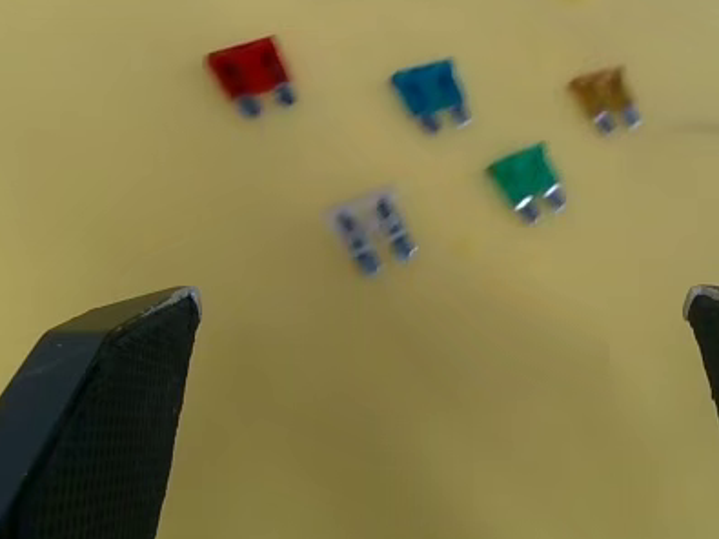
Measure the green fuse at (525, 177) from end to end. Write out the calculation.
Real size ≈ 1.7 cm
Opposite edges: (514, 154), (540, 210)
Size in pixels = sqrt((540 - 514)^2 + (210 - 154)^2) = 62 px
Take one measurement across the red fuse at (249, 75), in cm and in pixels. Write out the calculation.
Real size ≈ 1.7 cm
Opposite edges: (240, 45), (260, 107)
Size in pixels = sqrt((260 - 240)^2 + (107 - 45)^2) = 65 px
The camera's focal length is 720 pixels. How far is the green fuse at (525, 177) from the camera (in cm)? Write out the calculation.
Distance = focal length * real size / size in pixels = 720 * 1.7 / 62 = 19.7 cm
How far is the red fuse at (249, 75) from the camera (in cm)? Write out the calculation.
Distance = focal length * real size / size in pixels = 720 * 1.7 / 65 = 18.8 cm
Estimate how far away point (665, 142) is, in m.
0.214
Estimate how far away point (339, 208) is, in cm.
17.3
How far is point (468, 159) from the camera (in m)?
0.191
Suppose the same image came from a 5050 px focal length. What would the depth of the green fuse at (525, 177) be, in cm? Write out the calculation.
Distance = focal length * real size / size in pixels = 5050 * 1.7 / 62 = 138.5 cm
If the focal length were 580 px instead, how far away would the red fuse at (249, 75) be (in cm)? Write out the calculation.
Distance = focal length * real size / size in pixels = 580 * 1.7 / 65 = 15.2 cm
